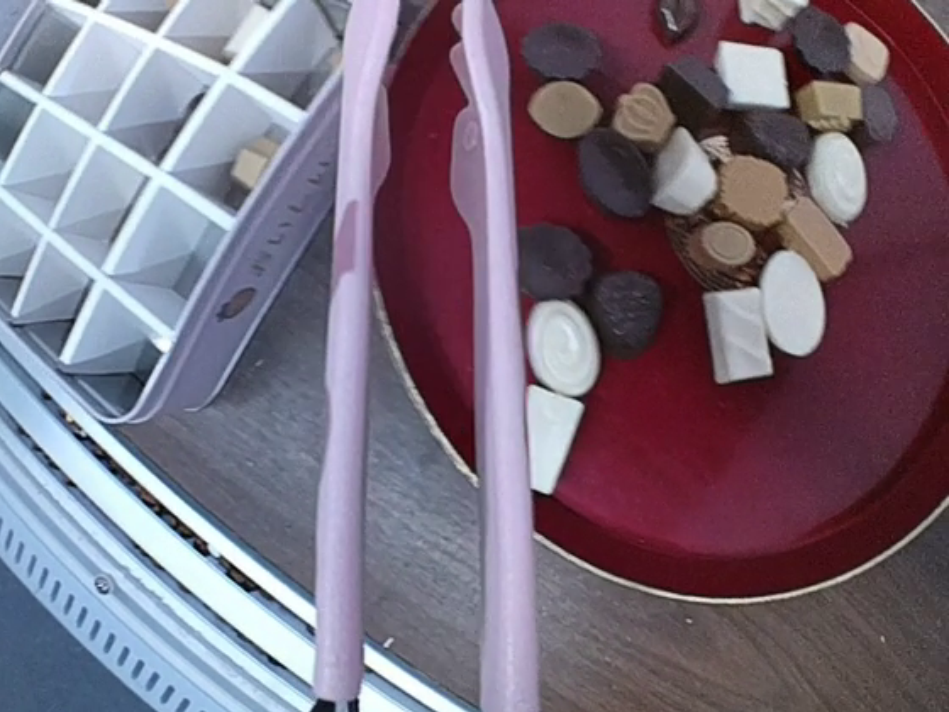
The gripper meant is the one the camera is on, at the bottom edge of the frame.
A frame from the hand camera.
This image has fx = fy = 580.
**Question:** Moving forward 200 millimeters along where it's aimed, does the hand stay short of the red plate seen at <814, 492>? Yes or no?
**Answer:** No.

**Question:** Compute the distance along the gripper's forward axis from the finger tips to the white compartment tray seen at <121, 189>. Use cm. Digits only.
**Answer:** 18.2

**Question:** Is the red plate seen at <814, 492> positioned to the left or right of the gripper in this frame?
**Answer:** right

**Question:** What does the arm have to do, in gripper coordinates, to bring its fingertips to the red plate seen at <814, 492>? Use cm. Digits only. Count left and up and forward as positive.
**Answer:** [-16.9, -3.0, 11.0]

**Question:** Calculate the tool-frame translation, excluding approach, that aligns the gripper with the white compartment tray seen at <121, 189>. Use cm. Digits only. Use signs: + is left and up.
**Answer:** [13.5, 8.5]

